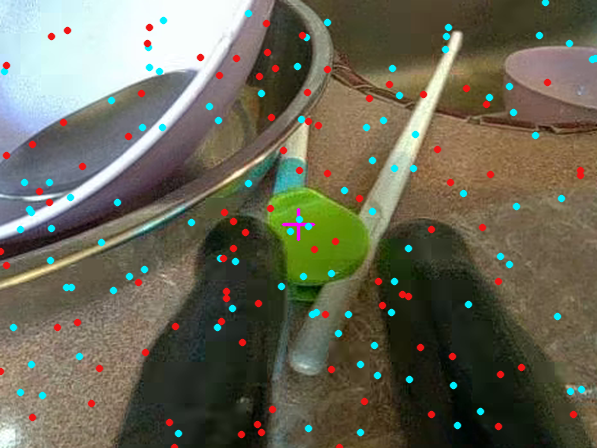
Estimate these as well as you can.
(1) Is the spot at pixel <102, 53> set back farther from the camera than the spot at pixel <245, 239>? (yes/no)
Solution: Yes.
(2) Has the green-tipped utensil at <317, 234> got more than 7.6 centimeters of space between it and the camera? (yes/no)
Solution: Yes.
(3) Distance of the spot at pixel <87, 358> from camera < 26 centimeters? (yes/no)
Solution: Yes.
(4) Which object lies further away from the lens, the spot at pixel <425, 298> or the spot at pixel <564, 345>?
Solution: The spot at pixel <564, 345>.
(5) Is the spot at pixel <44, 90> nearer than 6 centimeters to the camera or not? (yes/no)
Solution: No.
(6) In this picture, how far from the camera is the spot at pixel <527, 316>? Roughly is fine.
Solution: 11 centimeters.
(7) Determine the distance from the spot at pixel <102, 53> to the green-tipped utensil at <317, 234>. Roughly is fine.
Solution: 10 centimeters.
